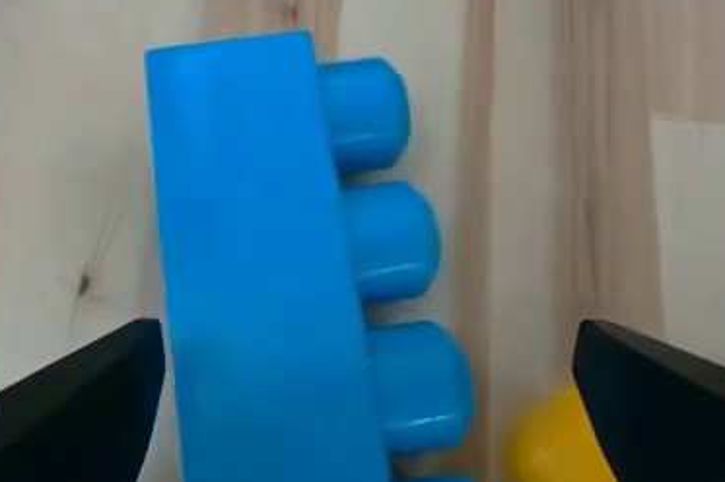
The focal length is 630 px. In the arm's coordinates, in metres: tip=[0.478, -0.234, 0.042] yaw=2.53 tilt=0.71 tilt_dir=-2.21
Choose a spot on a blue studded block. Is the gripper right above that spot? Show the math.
Blue studded block: pixel (298, 315)
Where the gripper would land: (369, 366)
Offset right in the image ≈ -0.014 m
Offset up in the image ≈ 0.010 m
Image right, in the arm's axes = (cos(yaw), sin(yaw)) = (cos(2.53), sin(2.53)) = (-0.819, 0.574)
Image up, in the arm's axes = (-sin(yaw), cos(yaw)) = (-0.574, -0.819)
Move = offset right * image right + offset up * image up = -0.014 * (-0.819, 0.574) + 0.010 * (-0.574, -0.819) = (0.006, -0.016) m
New position = tip + move = (0.478, -0.234) + (0.006, -0.016) = (0.484, -0.250) m
Distance to move = sqrt(0.006^2 + (-0.016)^2) = 0.017 m
Lined up (within 0.02 m)? 0.017 < 0.02, so yes
